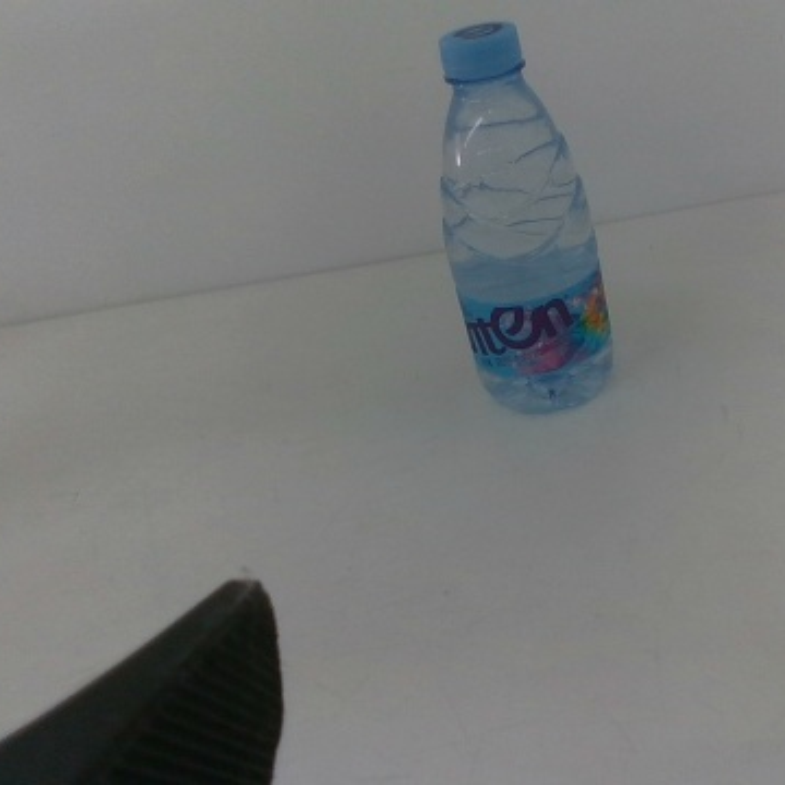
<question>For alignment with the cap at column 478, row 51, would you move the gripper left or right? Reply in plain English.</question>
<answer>From the hand's current position, the cap at column 478, row 51 is to the left.</answer>
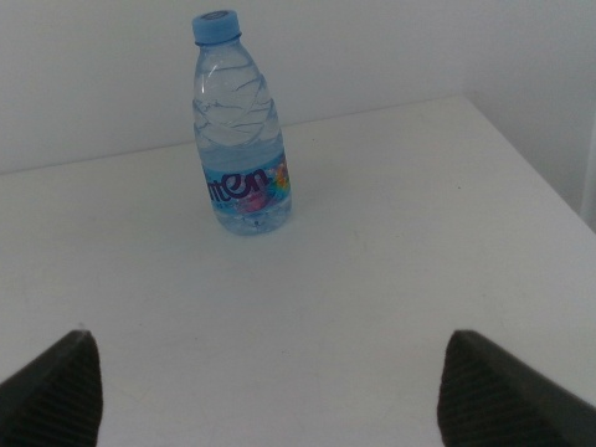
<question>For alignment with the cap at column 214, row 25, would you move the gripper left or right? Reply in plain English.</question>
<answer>From the hand's current position, the cap at column 214, row 25 is to the left.</answer>
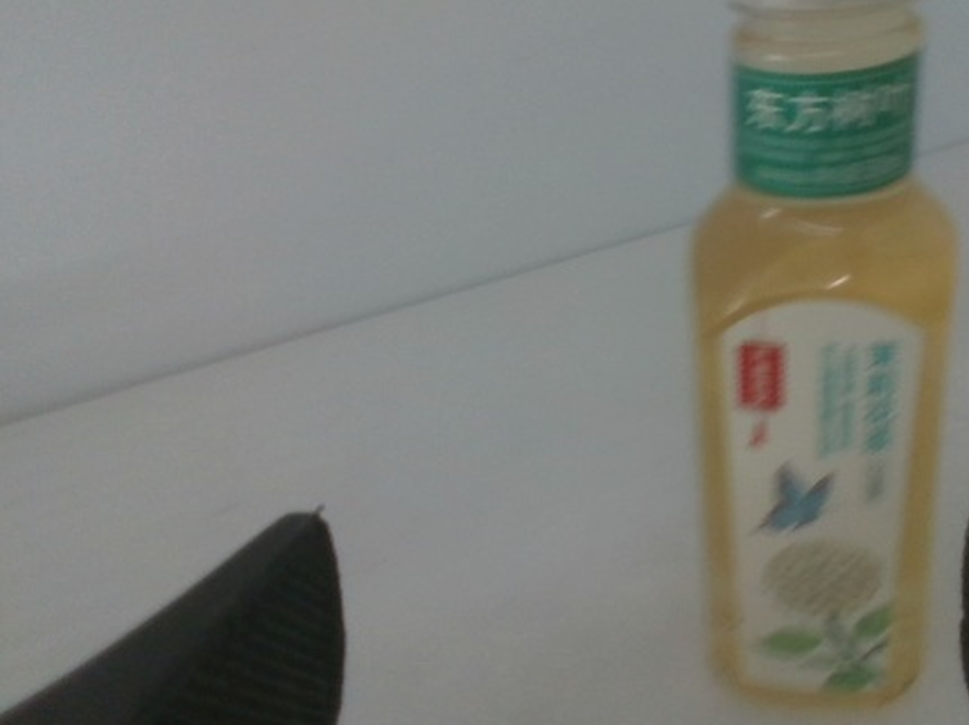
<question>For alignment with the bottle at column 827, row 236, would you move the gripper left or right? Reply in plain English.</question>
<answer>From the hand's current position, the bottle at column 827, row 236 is to the right.</answer>
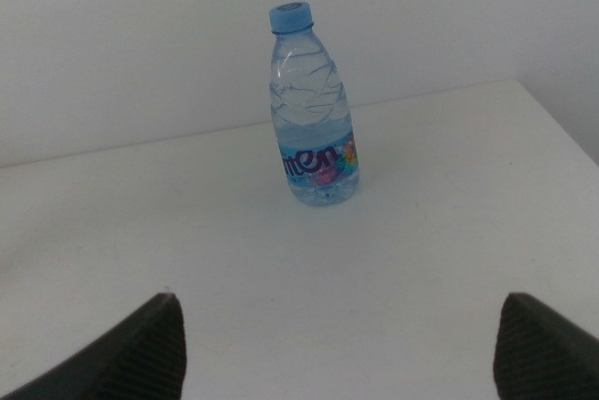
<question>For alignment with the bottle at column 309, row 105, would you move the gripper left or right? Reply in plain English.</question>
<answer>From the hand's current position, the bottle at column 309, row 105 is to the left.</answer>
